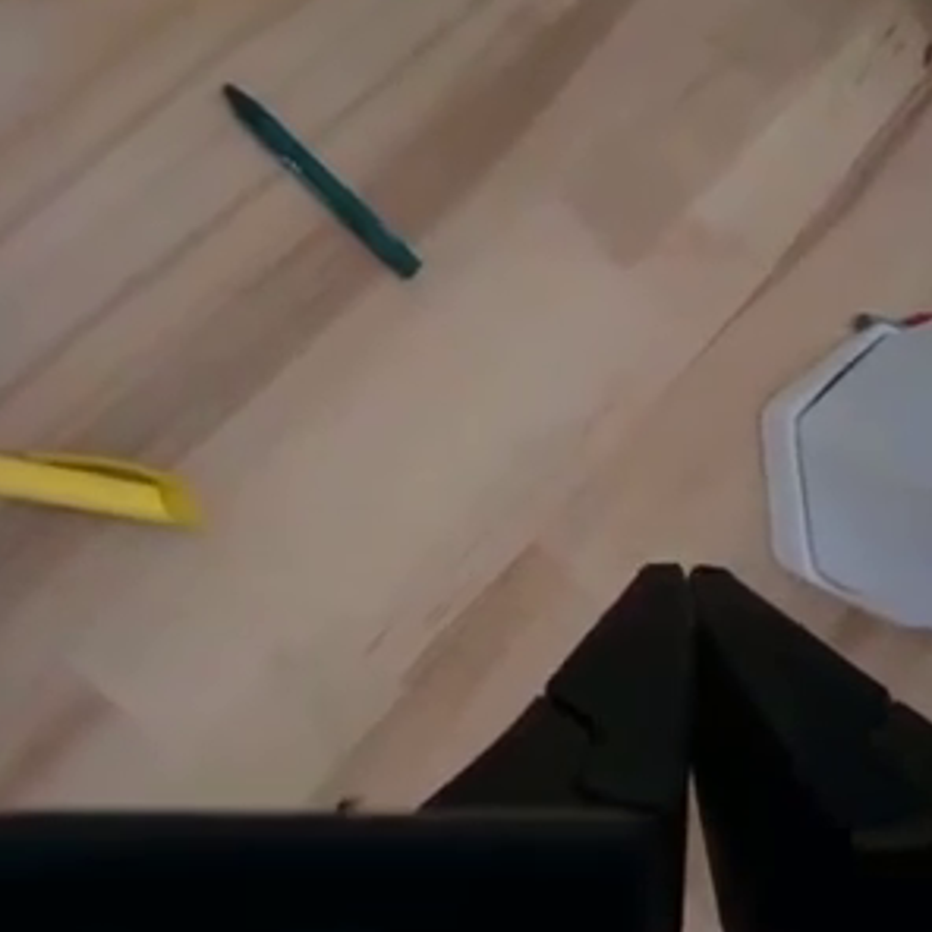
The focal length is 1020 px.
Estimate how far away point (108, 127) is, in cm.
33.0
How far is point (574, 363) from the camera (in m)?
0.405
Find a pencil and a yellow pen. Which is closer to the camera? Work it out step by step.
Pencil: at (392, 250), depth ≈ 36.8 cm
Yellow pen: at (105, 486), depth ≈ 31.6 cm
Comparison: 31.6 < 36.8
Answer: yellow pen
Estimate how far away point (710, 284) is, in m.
0.436
